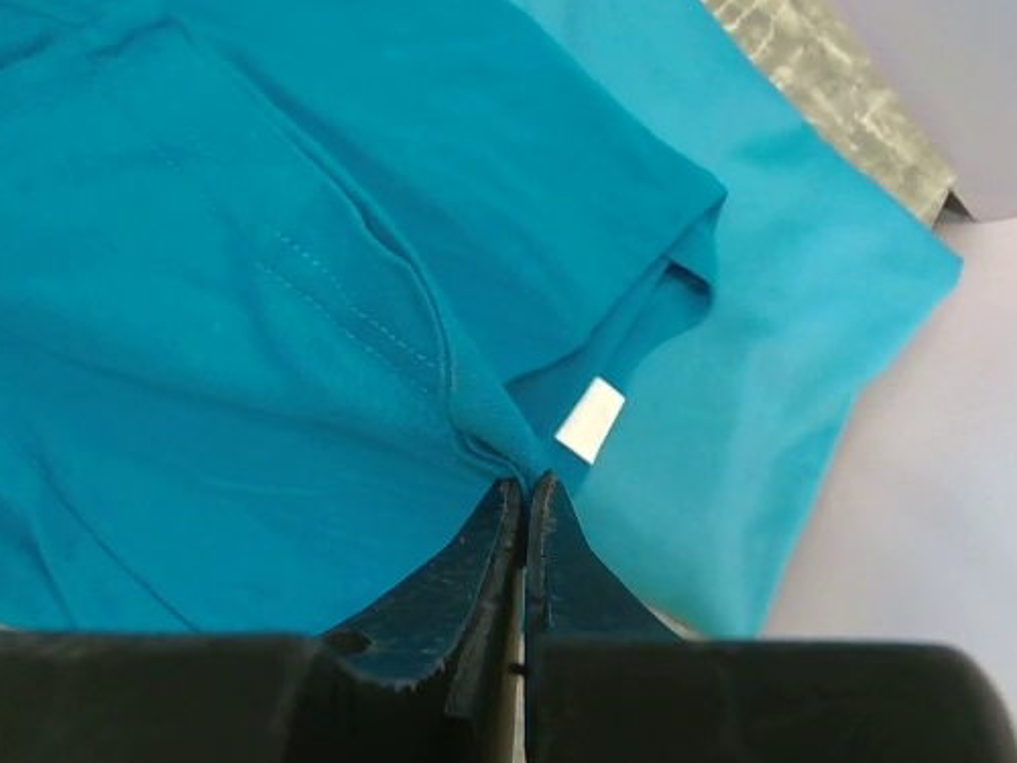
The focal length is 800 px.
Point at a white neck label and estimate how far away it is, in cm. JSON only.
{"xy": [592, 422], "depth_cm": 25.4}
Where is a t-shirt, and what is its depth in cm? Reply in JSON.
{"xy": [157, 322], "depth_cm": 21.6}
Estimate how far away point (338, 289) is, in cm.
23.1
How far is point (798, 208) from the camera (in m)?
0.322
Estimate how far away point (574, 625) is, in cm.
8.1
